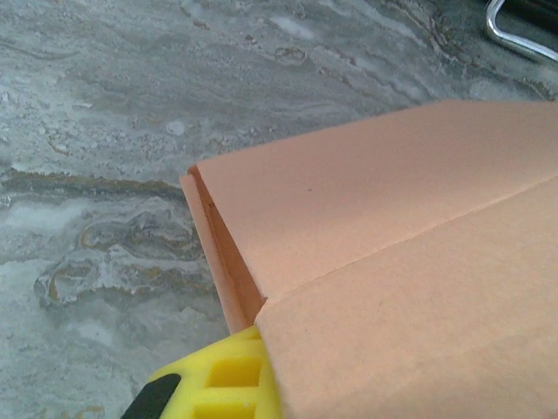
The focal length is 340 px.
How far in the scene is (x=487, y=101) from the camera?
240 mm

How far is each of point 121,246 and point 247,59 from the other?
0.462ft

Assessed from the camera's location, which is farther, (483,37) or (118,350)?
(483,37)

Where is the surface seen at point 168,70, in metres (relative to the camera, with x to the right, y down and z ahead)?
(-0.071, -0.087, 0.212)

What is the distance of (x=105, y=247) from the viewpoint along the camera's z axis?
0.560 feet

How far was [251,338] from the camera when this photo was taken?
7.7 centimetres

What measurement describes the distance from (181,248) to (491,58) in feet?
0.88

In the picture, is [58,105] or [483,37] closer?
[58,105]

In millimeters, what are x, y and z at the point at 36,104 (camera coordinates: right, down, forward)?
(-139, -60, 191)

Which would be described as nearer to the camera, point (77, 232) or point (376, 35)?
point (77, 232)

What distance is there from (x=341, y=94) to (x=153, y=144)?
123mm

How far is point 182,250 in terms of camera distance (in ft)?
0.58

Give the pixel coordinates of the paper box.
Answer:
(391, 244)

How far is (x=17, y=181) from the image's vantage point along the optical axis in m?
0.17

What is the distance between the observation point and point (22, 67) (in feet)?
0.65

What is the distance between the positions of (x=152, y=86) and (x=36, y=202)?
0.300 feet

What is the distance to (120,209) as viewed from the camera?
178 mm

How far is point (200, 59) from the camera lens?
218 mm
